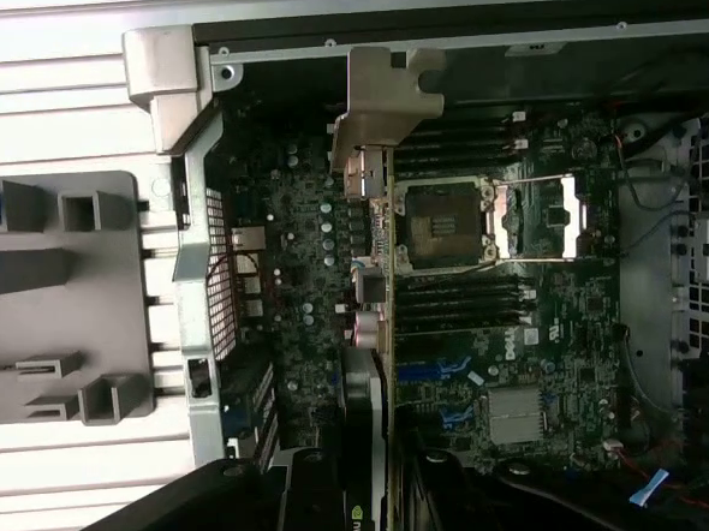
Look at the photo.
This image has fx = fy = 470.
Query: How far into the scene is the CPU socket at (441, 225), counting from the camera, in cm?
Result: 37.6 centimetres from the camera.
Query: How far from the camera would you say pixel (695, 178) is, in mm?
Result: Looks like 378 millimetres.
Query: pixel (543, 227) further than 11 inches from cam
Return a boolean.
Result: true
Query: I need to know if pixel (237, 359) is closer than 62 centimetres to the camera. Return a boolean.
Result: true
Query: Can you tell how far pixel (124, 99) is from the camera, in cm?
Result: Roughly 38.6 centimetres.
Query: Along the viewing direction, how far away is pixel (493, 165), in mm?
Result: I'd estimate 373 millimetres.
